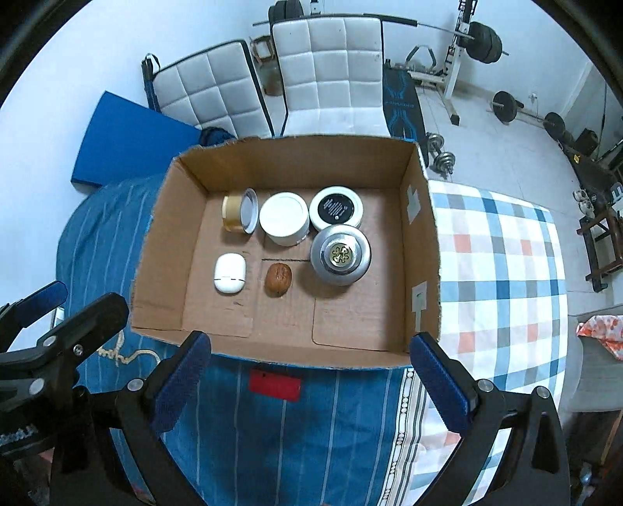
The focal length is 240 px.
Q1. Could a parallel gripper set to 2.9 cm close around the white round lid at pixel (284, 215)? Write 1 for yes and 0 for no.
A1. 0

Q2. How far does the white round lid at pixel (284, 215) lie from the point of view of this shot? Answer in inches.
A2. About 12.7 in.

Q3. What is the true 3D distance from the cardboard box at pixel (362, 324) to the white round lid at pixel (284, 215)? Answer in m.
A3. My estimate is 0.179 m.

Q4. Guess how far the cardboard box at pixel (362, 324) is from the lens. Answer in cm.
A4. I'd estimate 30.3 cm.

